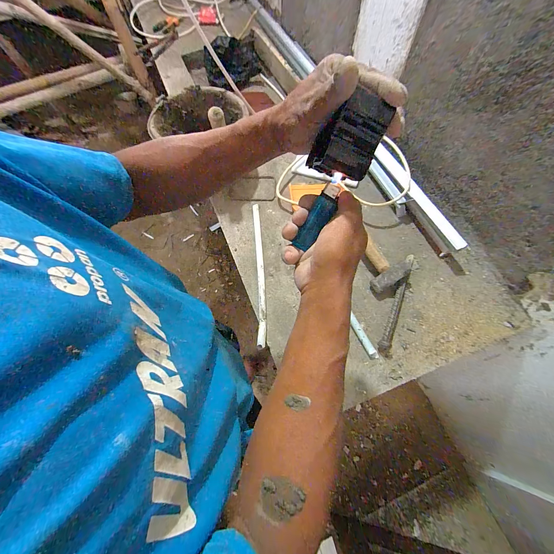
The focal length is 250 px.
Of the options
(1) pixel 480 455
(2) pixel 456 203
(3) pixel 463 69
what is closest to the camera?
(3) pixel 463 69

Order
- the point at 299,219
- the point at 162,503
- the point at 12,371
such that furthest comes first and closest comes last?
1. the point at 299,219
2. the point at 162,503
3. the point at 12,371

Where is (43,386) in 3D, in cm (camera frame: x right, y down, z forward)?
(-12.6, 5.9, 13.4)

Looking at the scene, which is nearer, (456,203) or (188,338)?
(188,338)

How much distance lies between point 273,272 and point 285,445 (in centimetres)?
45.9

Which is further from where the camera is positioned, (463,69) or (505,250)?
(505,250)

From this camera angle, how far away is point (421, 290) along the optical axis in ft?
1.959

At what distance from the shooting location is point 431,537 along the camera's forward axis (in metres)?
0.815

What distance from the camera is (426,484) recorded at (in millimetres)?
891

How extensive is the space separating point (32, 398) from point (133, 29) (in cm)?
164.5

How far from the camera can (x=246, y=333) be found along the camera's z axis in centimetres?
122.3

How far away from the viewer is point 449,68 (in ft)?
1.704

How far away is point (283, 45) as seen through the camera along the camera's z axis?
3.273 feet

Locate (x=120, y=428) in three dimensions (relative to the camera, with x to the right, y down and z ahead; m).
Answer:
(-0.098, 0.095, 0.155)

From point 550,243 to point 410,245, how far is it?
246mm

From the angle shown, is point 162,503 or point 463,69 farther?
point 463,69

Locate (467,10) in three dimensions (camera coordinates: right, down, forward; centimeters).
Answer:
(35.0, -48.8, 45.1)

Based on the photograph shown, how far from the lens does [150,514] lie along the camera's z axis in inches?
6.24

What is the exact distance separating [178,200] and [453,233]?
1.977 feet

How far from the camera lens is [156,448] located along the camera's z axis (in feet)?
0.574

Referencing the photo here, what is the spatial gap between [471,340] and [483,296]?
0.119 m

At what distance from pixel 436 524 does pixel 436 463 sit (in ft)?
0.569

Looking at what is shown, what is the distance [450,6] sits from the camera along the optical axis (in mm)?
477
